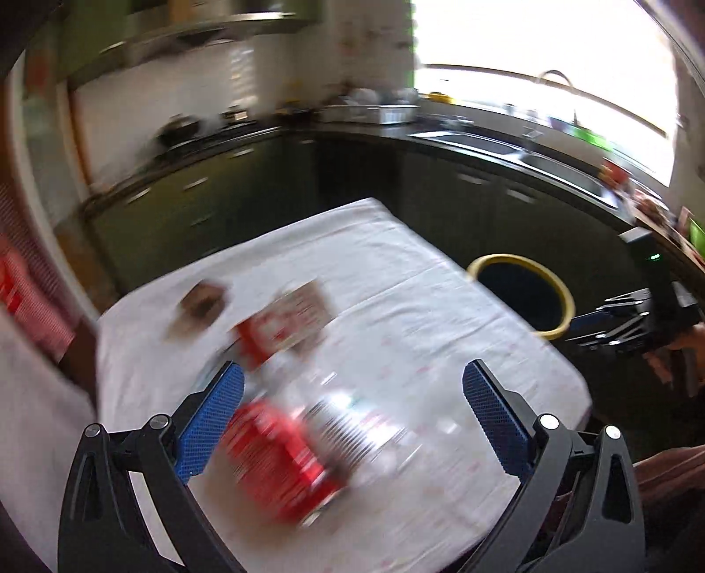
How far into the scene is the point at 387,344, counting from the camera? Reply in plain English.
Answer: 320 millimeters or so.
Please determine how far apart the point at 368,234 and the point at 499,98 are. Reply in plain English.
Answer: It comes to 1191 millimeters.
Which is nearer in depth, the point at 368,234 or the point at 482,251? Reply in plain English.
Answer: It looks like the point at 368,234 is nearer.
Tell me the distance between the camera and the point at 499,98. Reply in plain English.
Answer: About 947 millimeters.
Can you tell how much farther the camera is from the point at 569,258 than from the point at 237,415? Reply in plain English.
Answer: Just about 428 millimeters.
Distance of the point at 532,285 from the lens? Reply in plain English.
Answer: Estimated at 504 millimeters.
